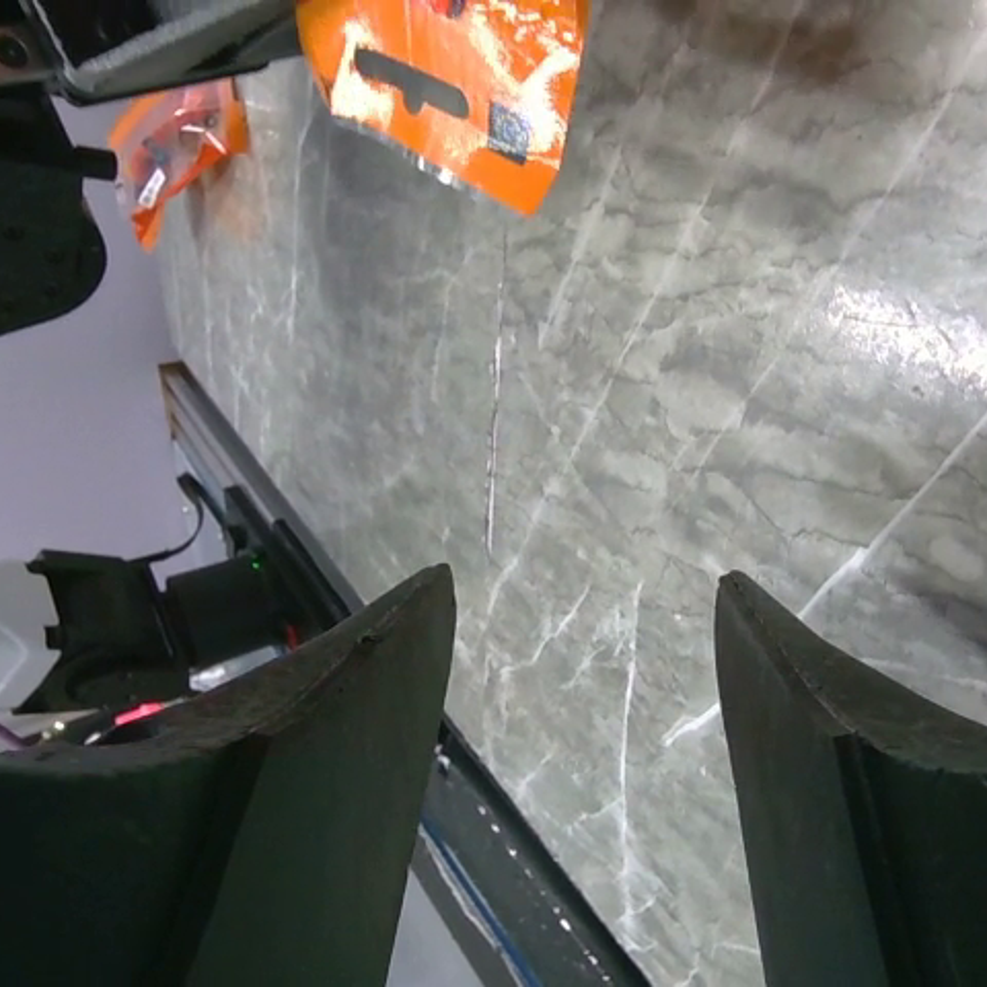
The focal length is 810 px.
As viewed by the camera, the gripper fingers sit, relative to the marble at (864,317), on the left.
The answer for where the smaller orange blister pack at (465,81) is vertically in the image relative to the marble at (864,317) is up.
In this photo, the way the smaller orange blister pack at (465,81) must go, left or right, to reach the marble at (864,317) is right.
